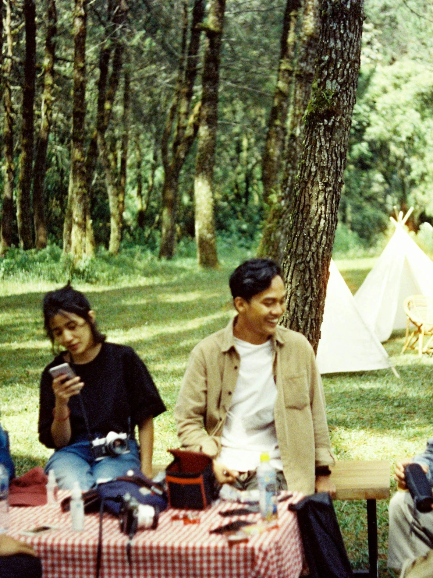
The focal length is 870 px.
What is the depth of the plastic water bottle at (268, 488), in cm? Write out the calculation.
Edges: (264, 452), (270, 524)
Real size ≈ 30.6 cm
Size in the image = √((270 - 264)² + (524 - 452)²) = 72 px
Depth = focal length × real size / size in the image = 870 × 30.6 / 72 = 369.8 cm
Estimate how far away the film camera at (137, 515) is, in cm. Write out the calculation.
Edges: (129, 493), (129, 536)
Real size ≈ 17.4 cm
Size in the image = 536 - 493 = 43 px
Depth = focal length × real size / size in the image = 870 × 17.4 / 43 = 352.0 cm
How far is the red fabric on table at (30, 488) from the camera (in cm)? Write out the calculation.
Edges: (34, 467), (34, 506)
Real size ≈ 17.7 cm
Size in the image = 506 - 467 = 39 px
Depth = focal length × real size / size in the image = 870 × 17.7 / 39 = 394.8 cm
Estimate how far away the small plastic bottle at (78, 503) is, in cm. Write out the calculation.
Edges: (77, 481), (77, 531)
Real size ≈ 20.2 cm
Size in the image = 531 - 481 = 50 px
Depth = focal length × real size / size in the image = 870 × 20.2 / 50 = 351.5 cm
